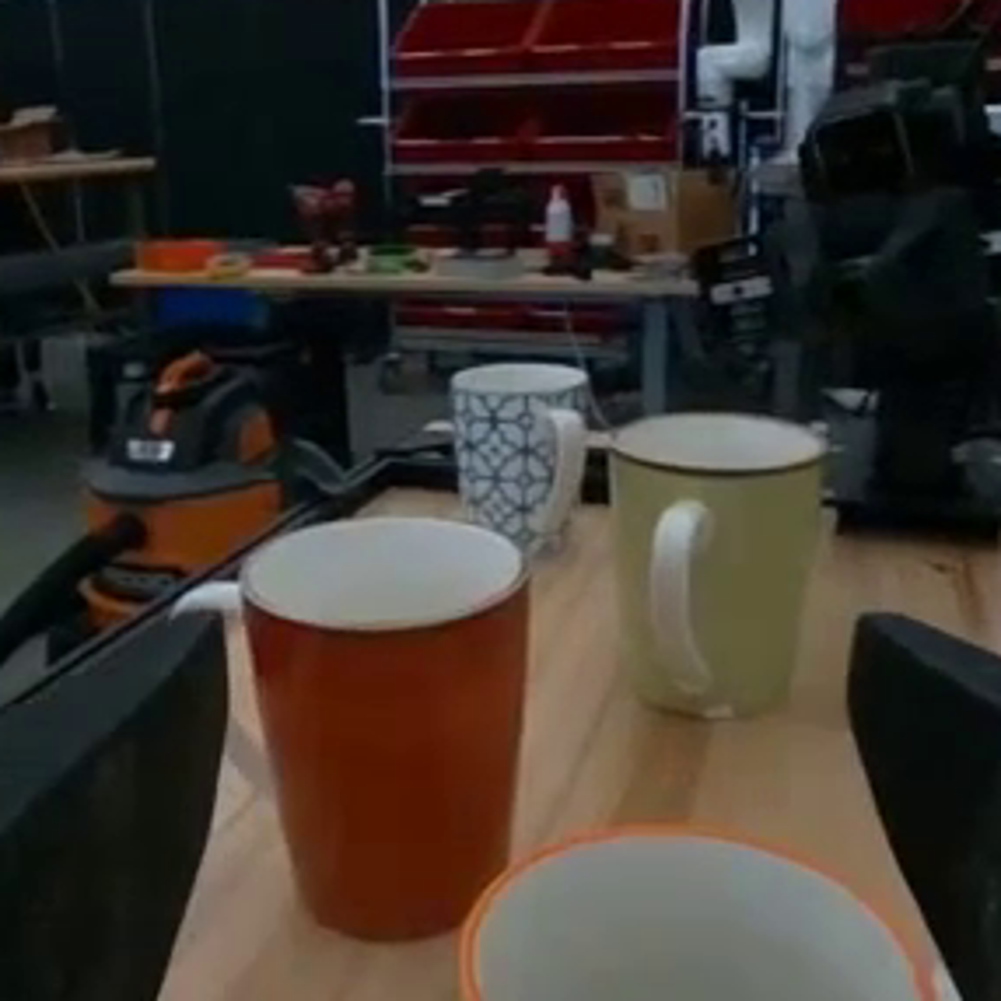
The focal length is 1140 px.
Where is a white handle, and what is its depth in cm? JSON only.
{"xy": [680, 533], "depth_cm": 45.1}
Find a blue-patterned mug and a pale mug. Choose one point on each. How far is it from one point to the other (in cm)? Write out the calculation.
Blue-patterned mug: at (516, 400), depth ≈ 67.8 cm
Pale mug: at (712, 470), depth ≈ 45.9 cm
Difference across the image ≈ 8.1 cm
Depth difference = 67.8 − 45.9 = 21.9 cm
Total distance = √(difference across the image² + depth difference²) = √(8.1² + 21.9²) = 23.3 cm
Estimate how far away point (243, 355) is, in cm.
283.8
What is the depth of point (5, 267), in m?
3.834
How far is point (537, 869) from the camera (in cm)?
23.9
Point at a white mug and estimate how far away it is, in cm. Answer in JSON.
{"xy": [680, 971], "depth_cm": 23.7}
